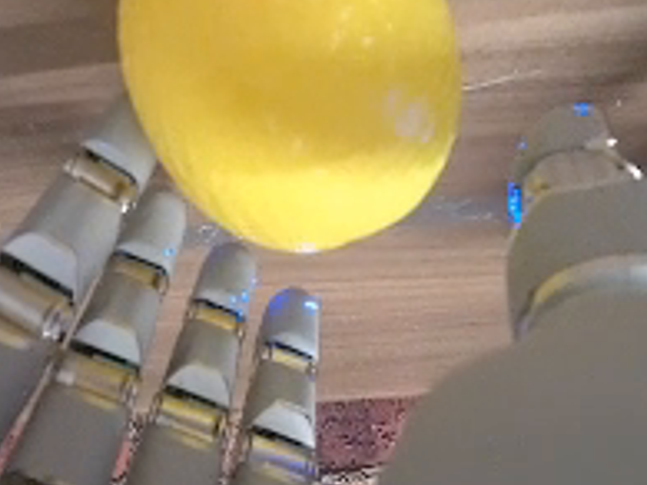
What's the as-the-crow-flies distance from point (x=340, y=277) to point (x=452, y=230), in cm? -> Best guess: 5.1 centimetres.
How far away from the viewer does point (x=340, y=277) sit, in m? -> Close to 0.308 metres.
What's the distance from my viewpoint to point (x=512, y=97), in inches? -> 8.4 inches.
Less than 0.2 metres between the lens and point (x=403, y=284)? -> no
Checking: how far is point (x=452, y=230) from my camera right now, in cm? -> Roughly 28.2 centimetres.
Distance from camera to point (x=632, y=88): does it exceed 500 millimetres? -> no
